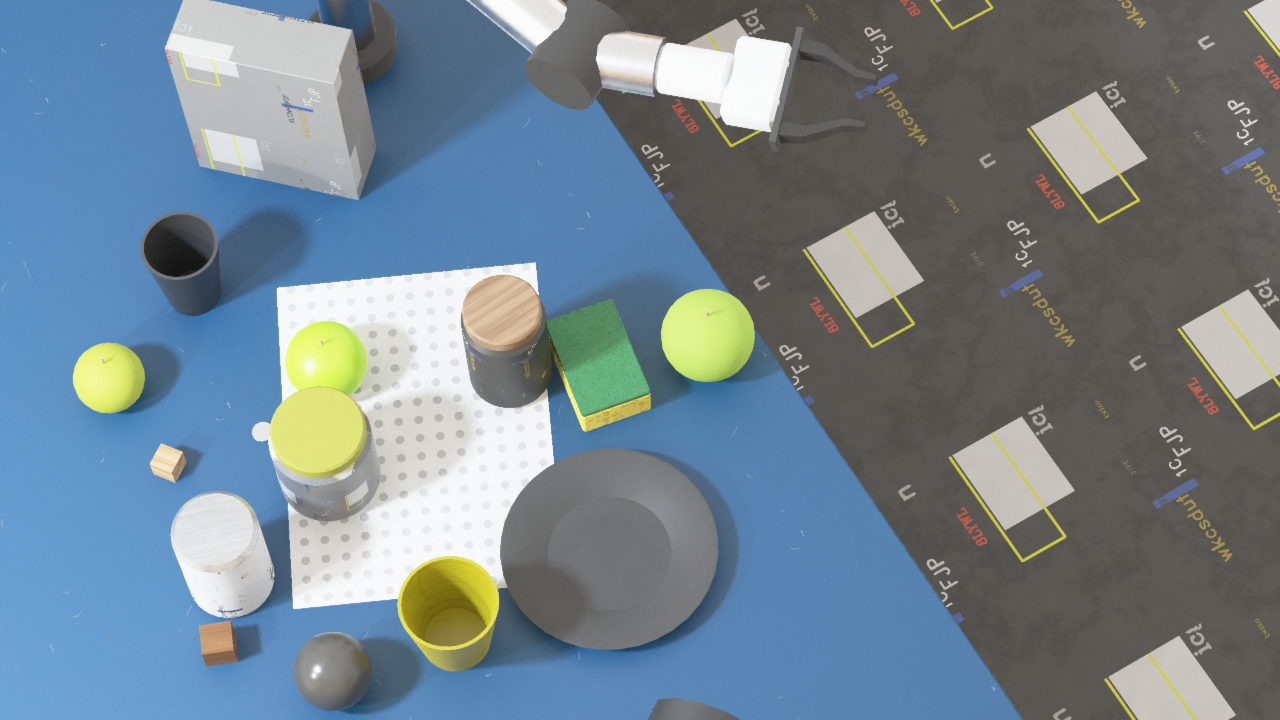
Q1. Guess how far the cup at (450, 611) is from the lens. Reply in plain English.
A1. The range from the camera to the cup at (450, 611) is 2.85 m.

Q2. Quick one: depth of the can at (222, 554)? Reply in plain English.
A2. The can at (222, 554) has a depth from the camera of 2.77 m.

Q3. I'm trying to tell which is farther from the camera, the jar at (506, 341) or point (628, 10). Reply in plain English.
A3. Seen from the camera, of the jar at (506, 341) and point (628, 10) the further one is point (628, 10).

Q4. Depth of the cube at (218, 643) from the viewer? Reply in plain English.
A4. The distance from the camera to the cube at (218, 643) is 2.82 m.

Q5. So how far away from us is point (665, 454) in this picture? Reply in plain English.
A5. The camera is separated from point (665, 454) by 2.92 m.

Q6. Between the jar at (506, 341) and the cup at (450, 611), how far is it? Reply in plain English.
A6. Taking depth into account, the cup at (450, 611) and the jar at (506, 341) are 0.24 m apart.

